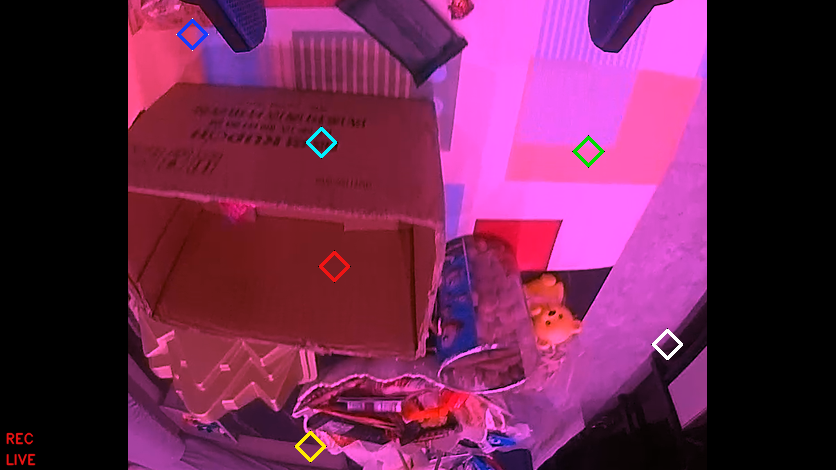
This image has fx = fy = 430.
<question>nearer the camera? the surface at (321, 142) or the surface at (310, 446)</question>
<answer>The surface at (321, 142).</answer>
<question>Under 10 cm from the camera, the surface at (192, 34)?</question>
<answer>No.</answer>
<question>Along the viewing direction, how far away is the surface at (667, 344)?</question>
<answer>156.3 cm.</answer>
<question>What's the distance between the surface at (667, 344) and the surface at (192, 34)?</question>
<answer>190.1 cm.</answer>
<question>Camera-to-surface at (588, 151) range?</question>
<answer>38.0 cm.</answer>
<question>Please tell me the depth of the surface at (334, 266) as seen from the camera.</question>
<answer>38.3 cm.</answer>
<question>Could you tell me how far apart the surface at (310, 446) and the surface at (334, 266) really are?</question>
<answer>168.4 cm.</answer>
